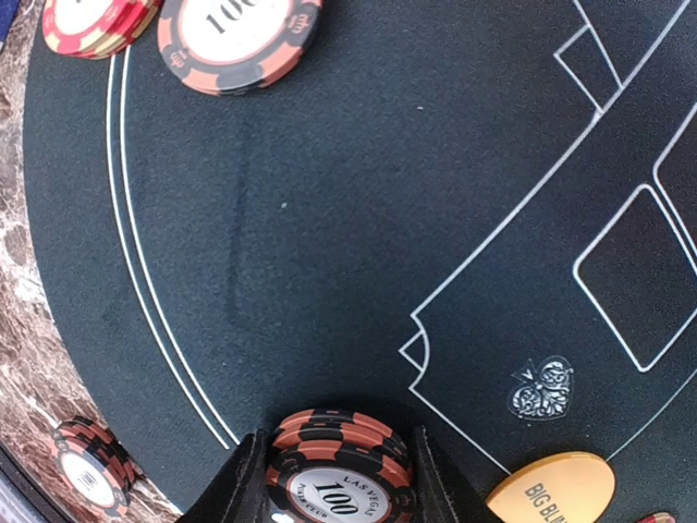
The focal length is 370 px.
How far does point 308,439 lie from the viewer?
0.082m

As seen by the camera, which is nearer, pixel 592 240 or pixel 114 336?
pixel 592 240

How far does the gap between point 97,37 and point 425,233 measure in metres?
0.100

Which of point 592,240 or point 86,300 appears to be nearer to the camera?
point 592,240

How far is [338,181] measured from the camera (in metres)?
0.083

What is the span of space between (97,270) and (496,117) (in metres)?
0.117

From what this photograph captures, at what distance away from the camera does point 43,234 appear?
0.322 ft

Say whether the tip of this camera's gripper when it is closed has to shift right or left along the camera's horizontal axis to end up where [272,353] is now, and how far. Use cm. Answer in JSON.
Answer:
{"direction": "left", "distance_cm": 1.7}

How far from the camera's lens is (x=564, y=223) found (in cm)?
7.7

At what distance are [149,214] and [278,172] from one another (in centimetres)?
3.8

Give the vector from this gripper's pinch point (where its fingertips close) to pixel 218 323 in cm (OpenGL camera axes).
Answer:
(-3.2, 3.6, -0.1)

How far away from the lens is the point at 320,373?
0.093 meters

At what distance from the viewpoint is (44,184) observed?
0.095m

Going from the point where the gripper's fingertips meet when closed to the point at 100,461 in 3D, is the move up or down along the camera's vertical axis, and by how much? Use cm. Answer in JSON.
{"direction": "down", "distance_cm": 2.0}

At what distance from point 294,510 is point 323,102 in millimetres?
101

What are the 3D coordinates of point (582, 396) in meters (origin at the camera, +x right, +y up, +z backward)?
(0.069, -0.038, -0.085)

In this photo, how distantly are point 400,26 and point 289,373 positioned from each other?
9.0 cm

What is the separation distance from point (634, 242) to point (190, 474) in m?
0.154

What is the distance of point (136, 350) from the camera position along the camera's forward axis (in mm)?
101

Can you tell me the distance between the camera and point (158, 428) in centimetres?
10.6

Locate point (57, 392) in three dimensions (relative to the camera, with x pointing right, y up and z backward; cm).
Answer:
(-11.4, -5.3, -11.5)

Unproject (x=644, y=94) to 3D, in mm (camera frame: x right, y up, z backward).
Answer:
(79, 43, -67)

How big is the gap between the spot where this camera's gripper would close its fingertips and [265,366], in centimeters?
3.1

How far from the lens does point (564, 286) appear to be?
8.0cm
